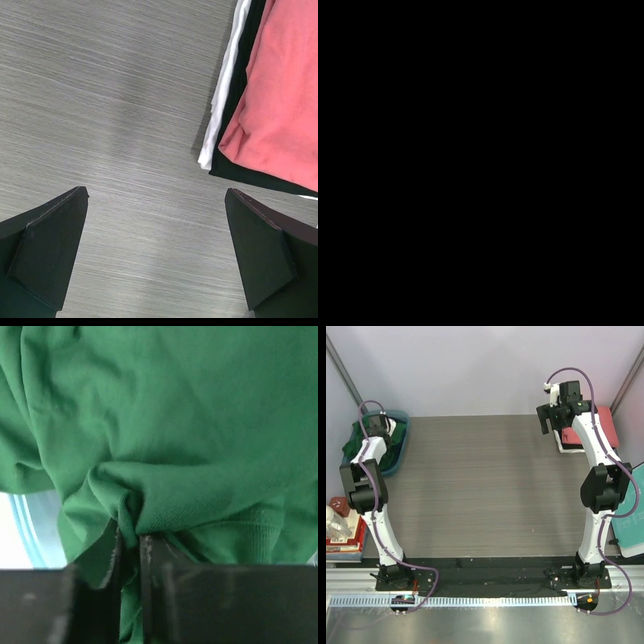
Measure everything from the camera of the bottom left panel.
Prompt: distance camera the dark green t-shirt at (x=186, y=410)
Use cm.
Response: Roughly 12.7 centimetres from the viewpoint.

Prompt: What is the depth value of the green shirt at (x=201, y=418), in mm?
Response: Somewhere near 126 millimetres.

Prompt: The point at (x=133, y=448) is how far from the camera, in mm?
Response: It's roughly 137 millimetres from the lens.

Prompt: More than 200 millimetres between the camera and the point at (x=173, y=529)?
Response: No

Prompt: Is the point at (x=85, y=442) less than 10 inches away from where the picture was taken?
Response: Yes

